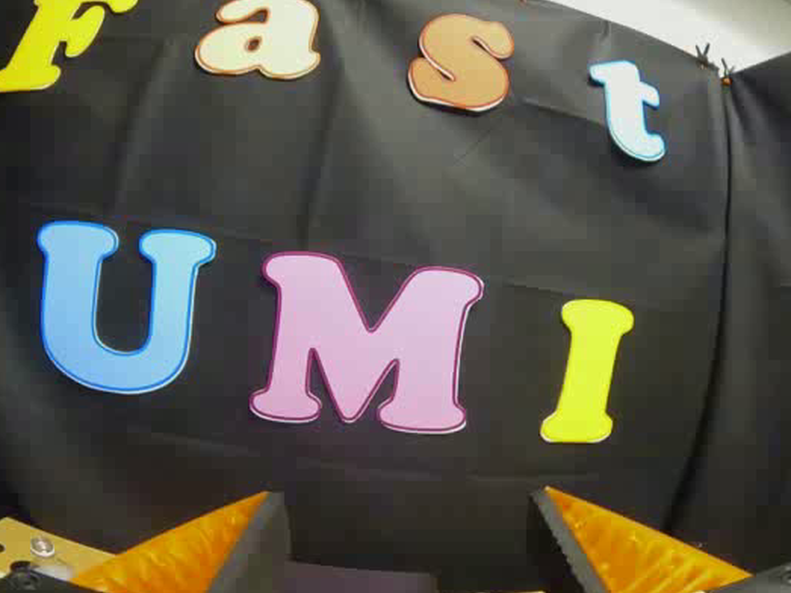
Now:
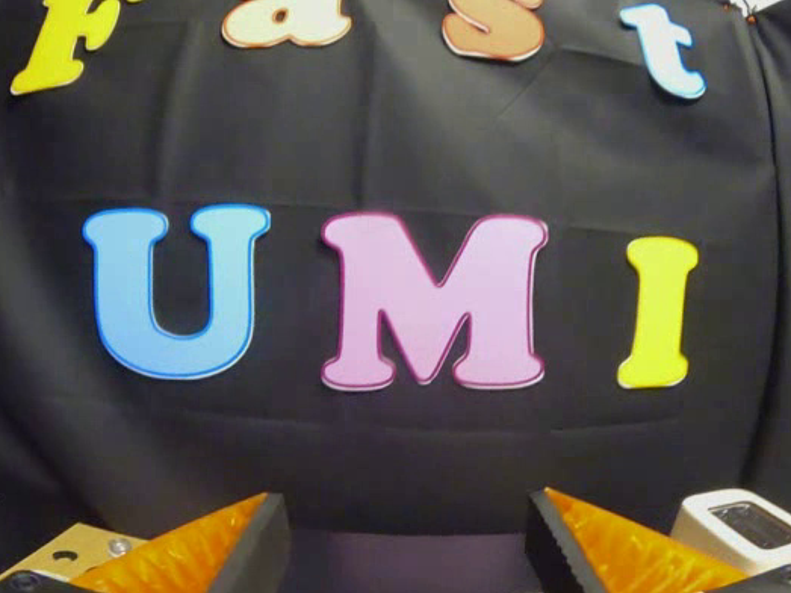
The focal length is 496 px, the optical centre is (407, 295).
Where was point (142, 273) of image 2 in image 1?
[89, 287]
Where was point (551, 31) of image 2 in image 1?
[516, 83]
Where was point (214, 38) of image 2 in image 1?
[186, 60]
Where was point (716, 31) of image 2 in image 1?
[687, 91]
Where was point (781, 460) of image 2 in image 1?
[701, 521]
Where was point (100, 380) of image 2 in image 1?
[40, 383]
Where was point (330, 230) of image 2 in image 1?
[271, 266]
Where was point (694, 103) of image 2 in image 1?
[651, 166]
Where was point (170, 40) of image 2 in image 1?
[145, 56]
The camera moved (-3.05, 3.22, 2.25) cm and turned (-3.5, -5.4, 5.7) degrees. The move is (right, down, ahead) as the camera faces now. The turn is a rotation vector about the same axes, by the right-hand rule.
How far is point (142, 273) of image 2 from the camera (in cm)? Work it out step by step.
Same point in image 1: (89, 287)
Lens distortion: too large to triangulate
Depth ~ 72.1 cm
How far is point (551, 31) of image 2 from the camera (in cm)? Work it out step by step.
Same point in image 1: (516, 83)
Lens distortion: too large to triangulate
Depth ~ 80.0 cm
